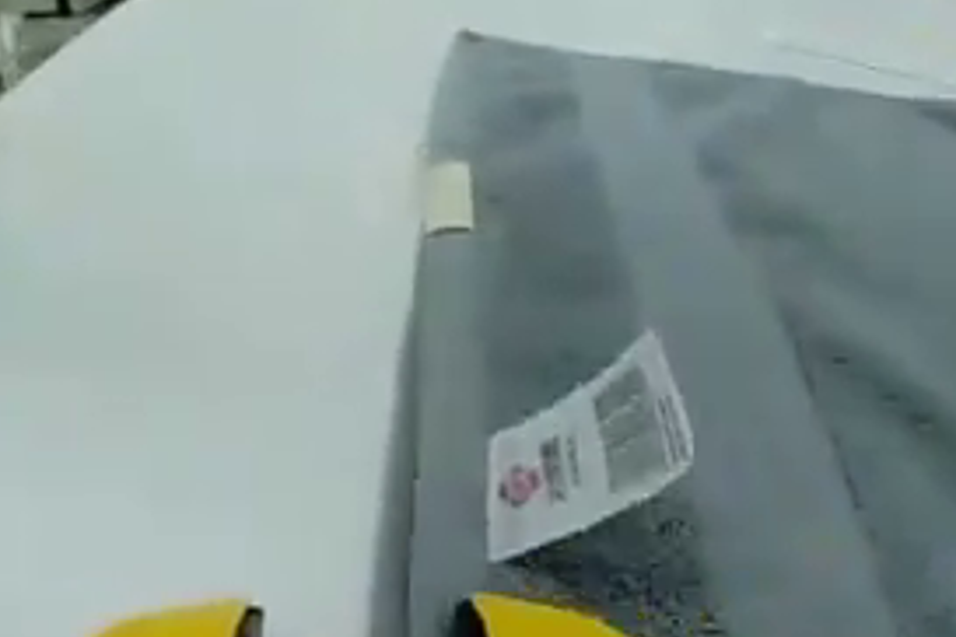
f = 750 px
1. From the camera, how far is the grey towel at pixel x=835, y=365? Reply in plain English.
The depth is 18.4 centimetres.
2. Is a small pale cream tag visible?
Yes
3. Find a plain white table and give the pixel.
x=64, y=327
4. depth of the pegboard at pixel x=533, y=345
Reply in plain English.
I don't see the pegboard anywhere in the frame.
5. Is a white label in the frame?
Yes
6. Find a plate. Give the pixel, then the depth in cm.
I'd need a view that shows the plate, and this one doesn't.
